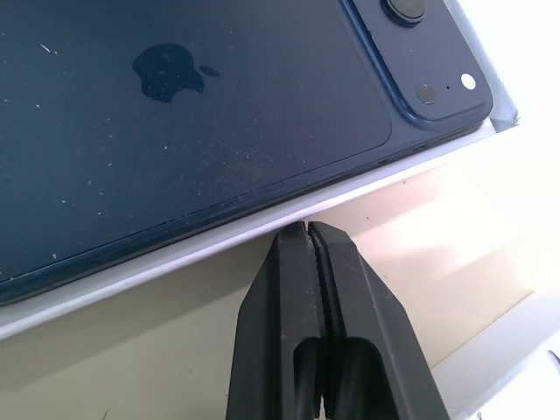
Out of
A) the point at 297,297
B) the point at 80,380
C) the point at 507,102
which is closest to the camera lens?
the point at 297,297

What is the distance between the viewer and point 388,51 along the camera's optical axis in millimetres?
103

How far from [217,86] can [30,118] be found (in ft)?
0.137

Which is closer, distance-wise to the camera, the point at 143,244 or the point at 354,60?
the point at 143,244

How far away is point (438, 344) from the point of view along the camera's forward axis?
0.428 ft

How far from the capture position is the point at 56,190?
0.071 meters

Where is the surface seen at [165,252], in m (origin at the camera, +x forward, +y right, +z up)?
(0.079, -0.025, -0.010)

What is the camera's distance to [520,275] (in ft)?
0.519

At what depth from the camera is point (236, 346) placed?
61 mm

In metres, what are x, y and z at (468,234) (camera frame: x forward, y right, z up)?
(0.153, 0.086, -0.011)

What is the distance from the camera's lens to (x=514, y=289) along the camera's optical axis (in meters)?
0.154

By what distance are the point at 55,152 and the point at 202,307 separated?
5.6cm

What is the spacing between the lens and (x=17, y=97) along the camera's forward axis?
7.5 cm

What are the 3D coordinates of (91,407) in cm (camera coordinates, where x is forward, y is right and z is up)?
(8.9, -4.8, -5.2)

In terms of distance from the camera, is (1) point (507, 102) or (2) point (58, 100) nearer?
(2) point (58, 100)

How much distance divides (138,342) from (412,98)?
0.347 ft

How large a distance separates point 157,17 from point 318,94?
0.045 meters

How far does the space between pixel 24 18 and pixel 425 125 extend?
0.107 metres

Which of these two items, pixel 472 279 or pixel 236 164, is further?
pixel 472 279

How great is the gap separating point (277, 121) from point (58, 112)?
0.050m

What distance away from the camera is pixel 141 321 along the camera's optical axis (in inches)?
3.82

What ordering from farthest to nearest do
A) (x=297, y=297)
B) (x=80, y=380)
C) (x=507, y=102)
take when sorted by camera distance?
(x=507, y=102) > (x=80, y=380) > (x=297, y=297)

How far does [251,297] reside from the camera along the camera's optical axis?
0.070 m
